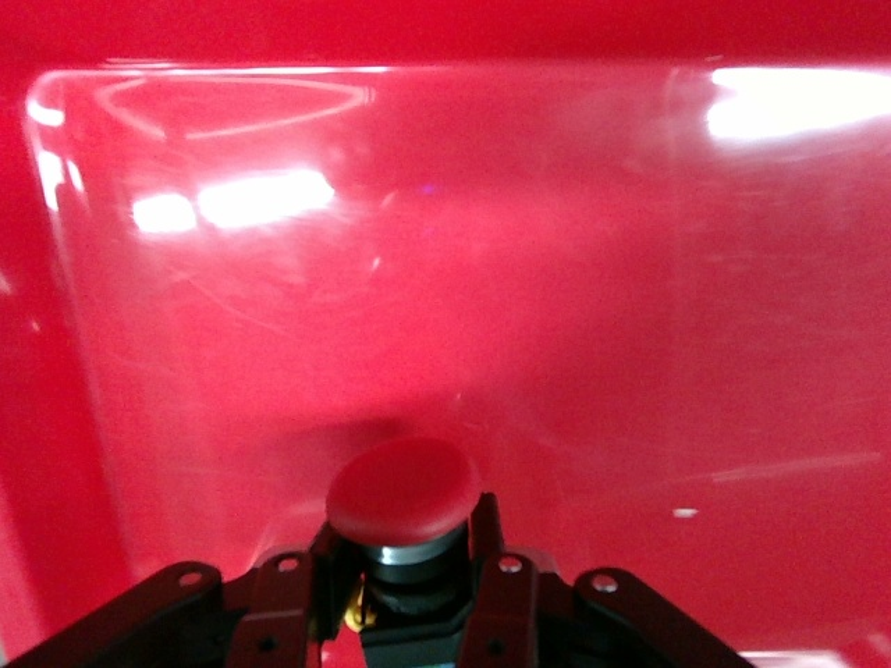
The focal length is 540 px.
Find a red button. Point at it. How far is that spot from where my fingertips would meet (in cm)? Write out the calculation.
Where the fingertips would meet: at (415, 543), depth ≈ 16.4 cm
Red button: at (407, 490), depth ≈ 13.0 cm
Forward = object depth - fingertip depth = 13.0 - 16.4 = -3.4 cm
Right of the fingertips ≈ 0.0 cm
Down from the fingertips ≈ -2.6 cm
Straight-line distance = √(forward² + right² + down²) = √((-3.4)² + 0.0² + (-2.6)²) = 4.3 cm
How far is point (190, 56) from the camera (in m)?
0.133
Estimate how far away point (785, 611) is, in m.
0.190
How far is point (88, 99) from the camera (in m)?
0.138
